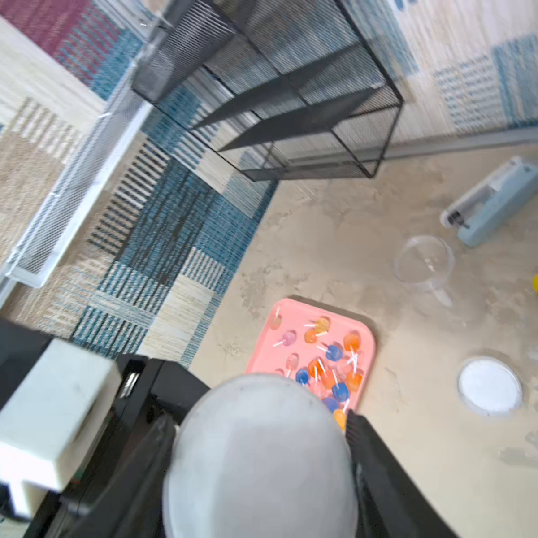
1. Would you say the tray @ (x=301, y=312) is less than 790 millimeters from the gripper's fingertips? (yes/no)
Yes.
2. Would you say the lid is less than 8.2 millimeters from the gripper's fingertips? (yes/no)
No.
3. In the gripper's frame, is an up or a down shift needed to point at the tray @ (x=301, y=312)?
Down.
